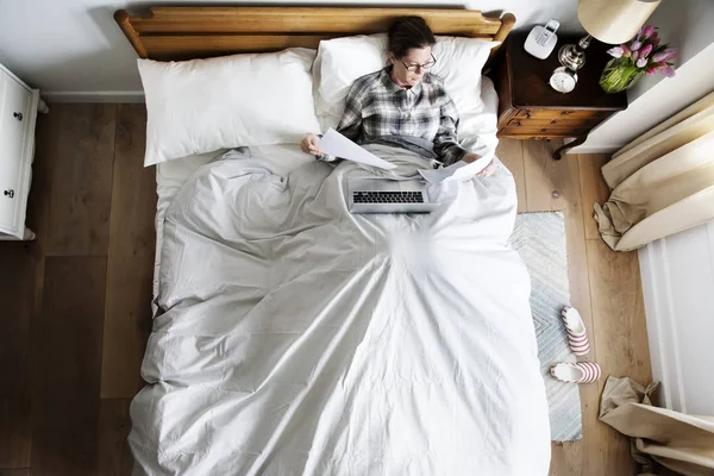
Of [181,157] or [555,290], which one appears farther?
[555,290]

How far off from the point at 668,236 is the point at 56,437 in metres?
2.37

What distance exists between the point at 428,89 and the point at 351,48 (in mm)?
296

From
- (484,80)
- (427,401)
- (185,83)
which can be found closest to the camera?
(427,401)

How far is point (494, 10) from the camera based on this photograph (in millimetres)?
1601

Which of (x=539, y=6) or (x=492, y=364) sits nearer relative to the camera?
(x=492, y=364)

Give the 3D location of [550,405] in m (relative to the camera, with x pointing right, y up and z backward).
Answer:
(0.74, -0.64, -1.84)

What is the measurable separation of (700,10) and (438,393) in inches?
54.1

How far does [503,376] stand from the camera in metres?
1.30

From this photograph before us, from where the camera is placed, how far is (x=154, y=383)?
131 centimetres

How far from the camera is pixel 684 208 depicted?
1.67 metres

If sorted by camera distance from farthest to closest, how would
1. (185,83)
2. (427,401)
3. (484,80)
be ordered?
(484,80), (185,83), (427,401)

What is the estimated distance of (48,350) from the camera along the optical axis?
1.73m

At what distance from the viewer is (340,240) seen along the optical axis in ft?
4.39

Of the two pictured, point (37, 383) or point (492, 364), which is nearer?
point (492, 364)

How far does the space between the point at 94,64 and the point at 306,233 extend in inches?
40.8

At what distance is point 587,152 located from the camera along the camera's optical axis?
2.09m

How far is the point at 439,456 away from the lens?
1219 mm

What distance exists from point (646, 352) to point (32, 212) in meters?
2.46

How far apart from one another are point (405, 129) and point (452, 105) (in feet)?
0.63

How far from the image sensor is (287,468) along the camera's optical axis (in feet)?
3.84

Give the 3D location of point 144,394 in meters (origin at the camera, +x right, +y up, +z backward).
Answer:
(-0.57, -0.42, -1.30)

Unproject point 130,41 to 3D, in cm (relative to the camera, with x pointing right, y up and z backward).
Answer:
(-73, 63, -154)
